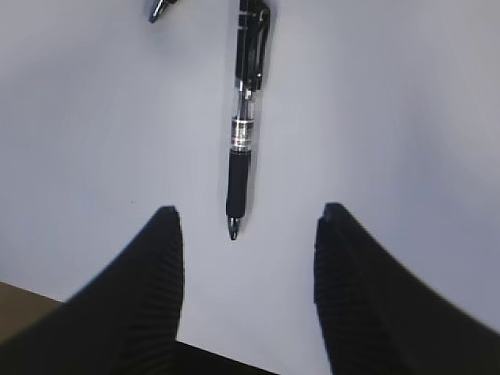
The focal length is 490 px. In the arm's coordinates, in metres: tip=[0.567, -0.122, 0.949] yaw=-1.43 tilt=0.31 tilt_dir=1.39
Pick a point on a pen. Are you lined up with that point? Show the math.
Pen: pixel (254, 9)
Spot straight below the gripper: (324, 74)
Gap right in the picture ≈ -0.037 m
Gap up in the picture ≈ 0.032 m
Picture right, in the arm's axes = (cos(yaw), sin(yaw)) = (cos(-1.43), sin(-1.43)) = (0.140, -0.990)
Picture up, in the arm's axes = (-sin(yaw), cos(yaw)) = (0.990, 0.140)
Move = gap right * picture right + gap up * picture up = -0.037 * (0.140, -0.990) + 0.032 * (0.990, 0.140) = (0.026, 0.041) m
Target = tip + move = (0.567, -0.122) + (0.026, 0.041) = (0.593, -0.081) m
Distance to move = sqrt(0.026^2 + 0.041^2) = 0.049 m
Lined up (within 0.02 m)? 0.049 >= 0.02, so no
